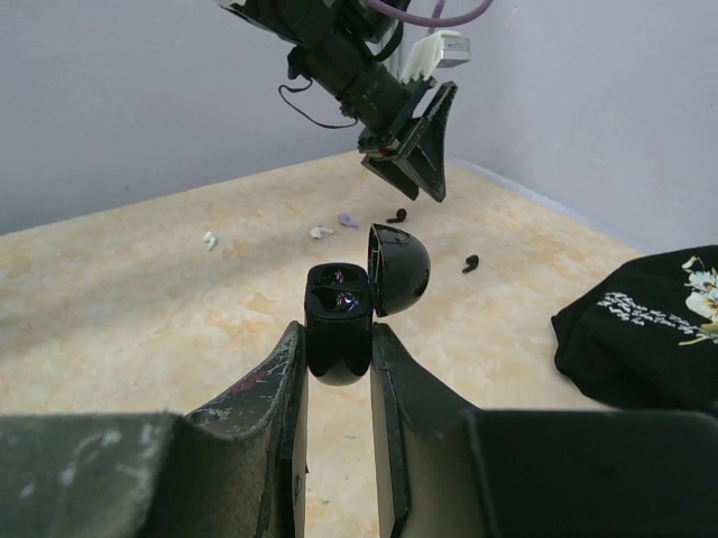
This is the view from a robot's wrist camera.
Depth reading at the black charging case at (337,319)?
A: 12.4 cm B: 2.8 cm C: 1.3 cm D: 5.8 cm
Answer: A
Depth reading at the round lid at (398,269)?
A: 13.0 cm B: 24.2 cm
Answer: A
Depth reading at the lavender earbud at (348,221)?
A: 62.1 cm B: 95.7 cm C: 40.3 cm
Answer: A
Depth reading at the spot at pixel (281,194)?
A: 32.7 cm B: 69.3 cm C: 146.7 cm D: 15.4 cm
Answer: B
Depth reading at the spot at pixel (654,306)?
A: 73.5 cm B: 38.1 cm
Answer: B
Depth reading at the spot at pixel (254,364)?
A: 172.1 cm B: 83.5 cm C: 40.5 cm
Answer: C
